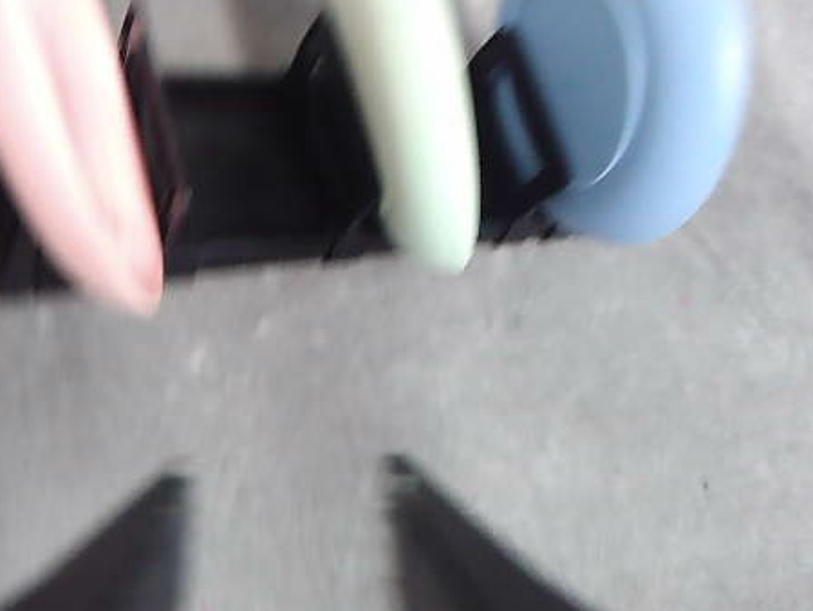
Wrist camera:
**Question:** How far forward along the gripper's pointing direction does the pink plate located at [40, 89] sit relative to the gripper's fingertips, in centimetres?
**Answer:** To be level with the pink plate located at [40, 89], the gripper must still advance 14.4 centimetres.

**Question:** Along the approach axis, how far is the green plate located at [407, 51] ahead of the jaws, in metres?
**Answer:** Only counting the approach direction, the green plate located at [407, 51] is forward of the fingertip plane by 0.227 metres.

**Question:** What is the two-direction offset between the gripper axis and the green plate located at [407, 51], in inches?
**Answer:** The alignment correction needed for the green plate located at [407, 51] in the gripper's own frame is 1.8 inches right and 1.8 inches up.

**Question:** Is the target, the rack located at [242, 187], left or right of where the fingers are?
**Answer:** The rack located at [242, 187] is positioned to the gripper's left.

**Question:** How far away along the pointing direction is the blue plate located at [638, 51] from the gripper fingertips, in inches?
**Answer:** Ignoring sideways offset, the blue plate located at [638, 51] is ahead of the fingertips along the gripper's axis by 12.1 inches.

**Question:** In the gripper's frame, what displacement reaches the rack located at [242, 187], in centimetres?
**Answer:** The TCP reaches the rack located at [242, 187] after a tool-frame translation of 2.8 centimetres left, 3.8 centimetres down and 34.8 centimetres forward.

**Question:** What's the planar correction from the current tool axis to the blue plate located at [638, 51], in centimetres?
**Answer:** The sideways and vertical offset from the gripper's axis to the blue plate located at [638, 51] is 16.7 centimetres right and 3.8 centimetres up.

